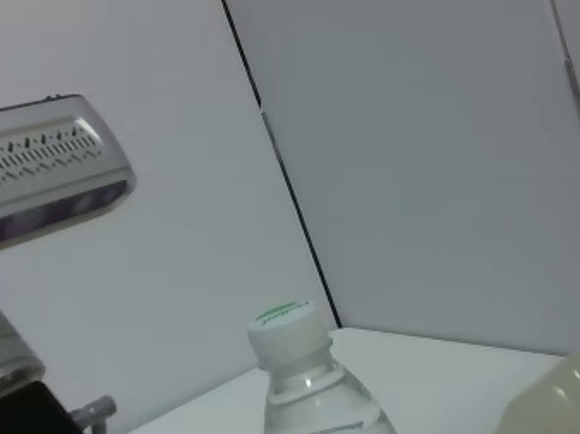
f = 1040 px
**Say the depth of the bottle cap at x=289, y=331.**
421 mm or so.

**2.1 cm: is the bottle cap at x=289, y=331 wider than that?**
Yes.

